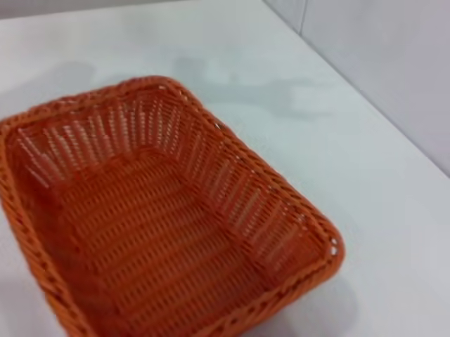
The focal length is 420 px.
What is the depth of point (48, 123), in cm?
41.0
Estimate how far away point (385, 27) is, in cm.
53.4
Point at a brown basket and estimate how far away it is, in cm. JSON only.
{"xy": [155, 228], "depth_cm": 40.7}
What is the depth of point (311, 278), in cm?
29.2
